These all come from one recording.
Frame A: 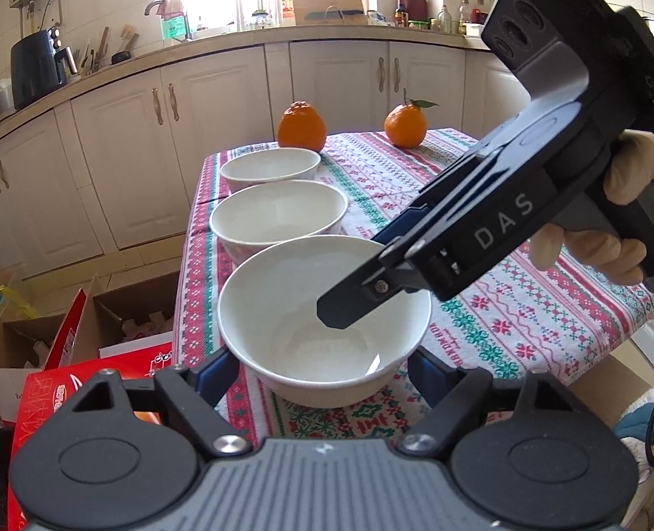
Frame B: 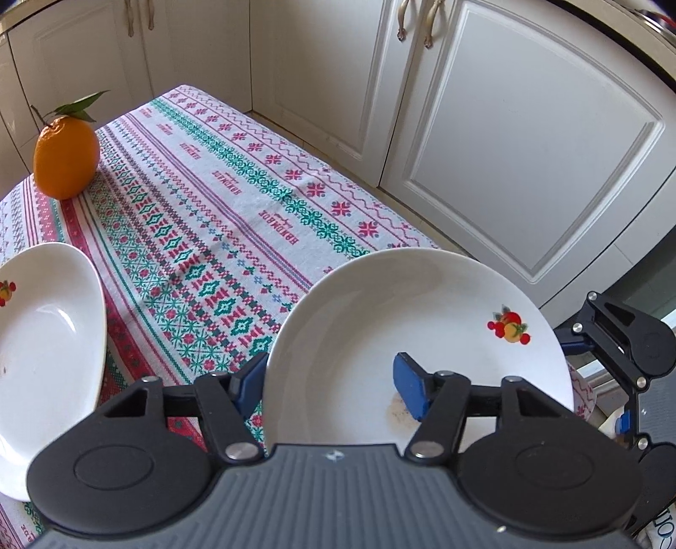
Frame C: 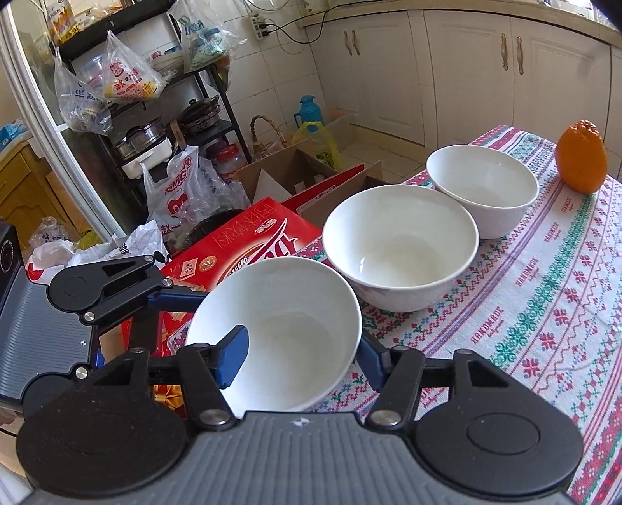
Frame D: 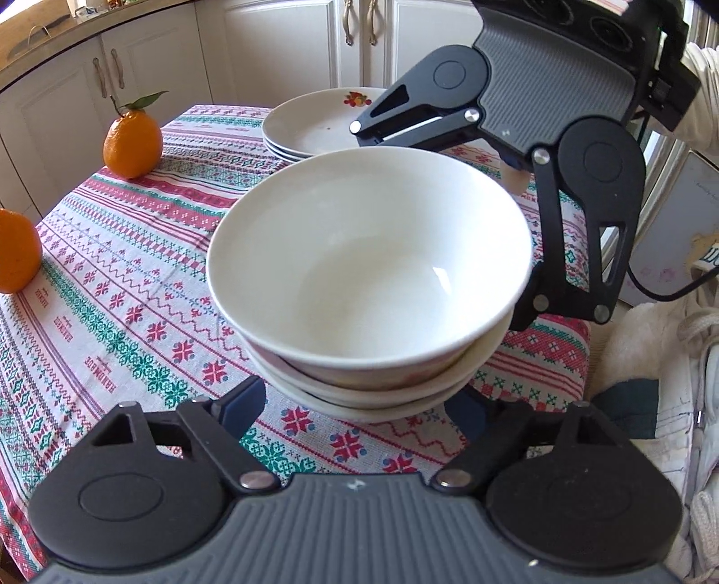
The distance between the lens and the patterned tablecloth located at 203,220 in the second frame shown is 8.9 in.
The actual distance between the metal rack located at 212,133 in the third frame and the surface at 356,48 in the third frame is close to 33.3 in.
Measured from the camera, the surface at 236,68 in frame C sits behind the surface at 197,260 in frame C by 28.5 in.
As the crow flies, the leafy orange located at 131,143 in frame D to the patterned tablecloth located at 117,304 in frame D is 8.2 in.
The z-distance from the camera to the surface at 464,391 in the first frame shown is 3.2 in.
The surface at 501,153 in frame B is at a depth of 22.4 in.
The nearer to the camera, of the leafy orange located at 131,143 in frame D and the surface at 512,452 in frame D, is the surface at 512,452 in frame D.
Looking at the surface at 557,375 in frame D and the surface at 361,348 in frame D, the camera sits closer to the surface at 361,348 in frame D.
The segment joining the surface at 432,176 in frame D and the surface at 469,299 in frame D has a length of 2.2 in.
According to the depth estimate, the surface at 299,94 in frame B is 34.5 in from the camera.
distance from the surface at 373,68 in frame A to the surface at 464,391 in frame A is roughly 49.7 in
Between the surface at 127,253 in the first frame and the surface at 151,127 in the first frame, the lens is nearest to the surface at 151,127 in the first frame.
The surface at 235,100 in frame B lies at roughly 39.6 in from the camera.
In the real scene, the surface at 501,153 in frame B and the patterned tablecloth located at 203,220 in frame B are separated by 24.4 in, point to point.
